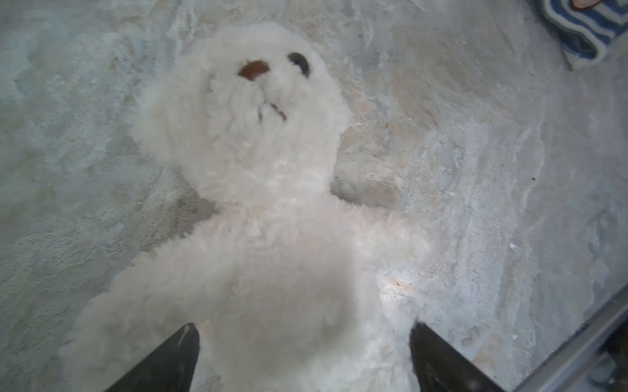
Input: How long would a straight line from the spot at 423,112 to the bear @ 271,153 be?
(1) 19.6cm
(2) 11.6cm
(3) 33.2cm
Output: (1)
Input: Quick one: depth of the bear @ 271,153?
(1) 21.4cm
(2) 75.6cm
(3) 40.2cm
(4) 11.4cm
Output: (4)
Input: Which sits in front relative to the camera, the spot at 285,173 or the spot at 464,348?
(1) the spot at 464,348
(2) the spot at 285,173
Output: (2)
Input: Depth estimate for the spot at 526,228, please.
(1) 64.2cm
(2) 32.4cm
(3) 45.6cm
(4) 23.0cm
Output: (4)
